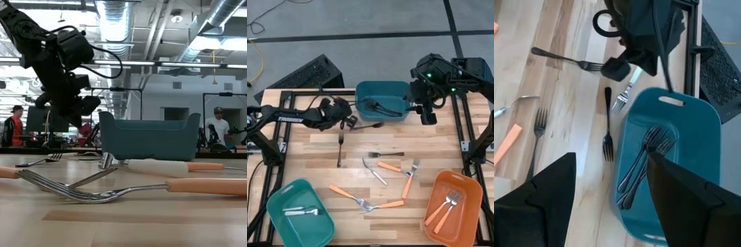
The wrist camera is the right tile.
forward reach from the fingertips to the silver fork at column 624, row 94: 0.432 m
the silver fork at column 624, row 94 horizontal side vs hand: right
